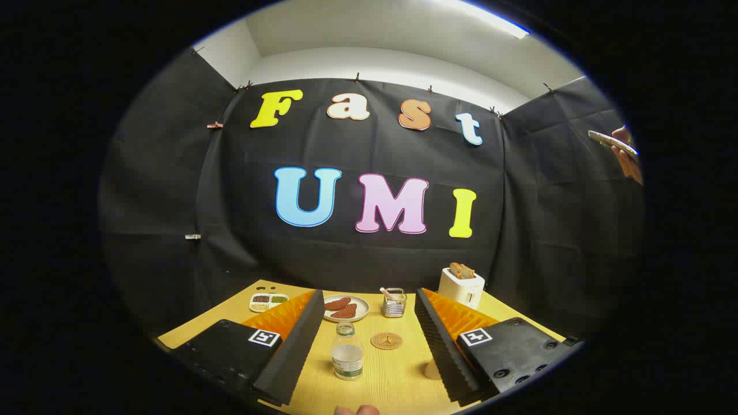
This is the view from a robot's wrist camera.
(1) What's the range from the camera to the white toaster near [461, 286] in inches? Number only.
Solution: 22.5
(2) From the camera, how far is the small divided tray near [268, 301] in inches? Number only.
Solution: 22.3
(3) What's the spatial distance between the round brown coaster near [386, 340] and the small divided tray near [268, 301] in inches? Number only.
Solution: 18.2
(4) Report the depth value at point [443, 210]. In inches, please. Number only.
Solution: 36.3
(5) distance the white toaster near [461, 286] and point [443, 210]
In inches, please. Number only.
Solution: 18.7
